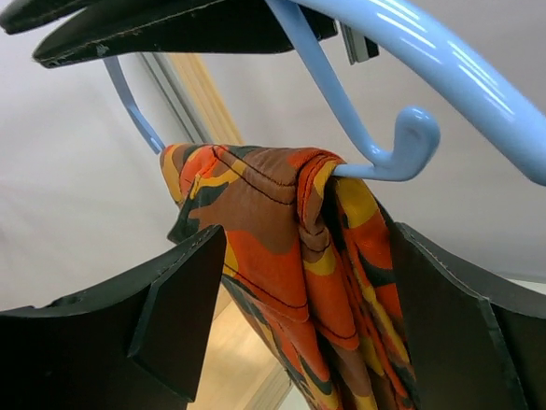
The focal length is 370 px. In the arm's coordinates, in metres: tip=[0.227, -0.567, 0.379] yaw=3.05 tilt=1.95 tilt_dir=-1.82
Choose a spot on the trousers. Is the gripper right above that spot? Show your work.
Trousers: at (308, 243)
Going straight down, the gripper lands at: (305, 233)
Gap right in the picture ≈ 0.001 m
Gap up in the picture ≈ -0.008 m
Picture right, in the arm's axes = (cos(yaw), sin(yaw)) = (cos(3.05), sin(3.05)) = (-0.996, 0.091)
Picture up, in the arm's axes = (-sin(yaw), cos(yaw)) = (-0.091, -0.996)
Move = gap right × picture right + gap up × picture up = 0.001 × (-0.996, 0.091) + (-0.008) × (-0.091, -0.996) = (0.000, 0.008) m
Target = tip + move = (0.227, -0.567) + (0.000, 0.008) = (0.227, -0.559) m
Length of the move = √(0.000² + 0.008²) = 0.008 m
Lined up (within 0.02 m)? 0.008 < 0.02, so yes
